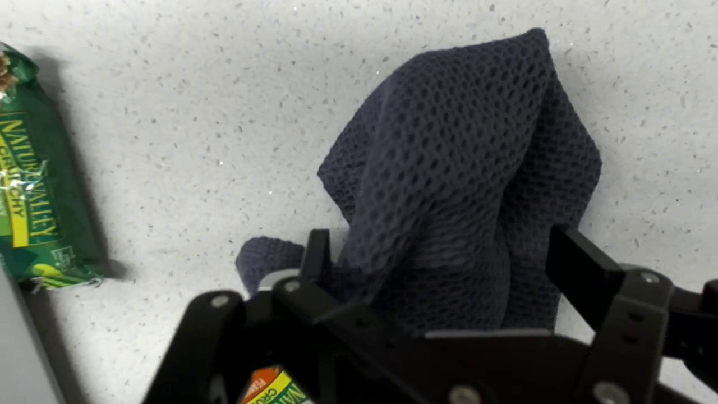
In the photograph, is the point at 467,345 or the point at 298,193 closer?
the point at 467,345

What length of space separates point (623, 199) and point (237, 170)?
217 millimetres

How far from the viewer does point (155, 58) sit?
8.22 inches

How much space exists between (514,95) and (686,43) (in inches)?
5.27

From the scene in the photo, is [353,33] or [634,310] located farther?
[353,33]

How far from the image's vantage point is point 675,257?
24.2 centimetres

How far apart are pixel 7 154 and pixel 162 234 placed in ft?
0.264

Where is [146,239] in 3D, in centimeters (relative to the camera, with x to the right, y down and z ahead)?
(-12.5, 2.5, 23.6)

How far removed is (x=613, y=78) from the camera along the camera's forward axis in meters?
0.214

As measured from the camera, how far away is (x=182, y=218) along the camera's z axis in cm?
23.3

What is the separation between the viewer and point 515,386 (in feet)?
0.259

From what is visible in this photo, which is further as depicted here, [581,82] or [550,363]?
[581,82]

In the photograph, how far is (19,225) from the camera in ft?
0.677

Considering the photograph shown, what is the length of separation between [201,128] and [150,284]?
0.332 feet

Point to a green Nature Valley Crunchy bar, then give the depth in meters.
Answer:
(40,184), 0.204 meters

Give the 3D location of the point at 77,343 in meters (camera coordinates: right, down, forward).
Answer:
(-0.178, 0.091, 0.255)

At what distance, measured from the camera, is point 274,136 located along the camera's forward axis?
8.68 inches

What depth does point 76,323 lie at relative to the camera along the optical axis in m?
0.251
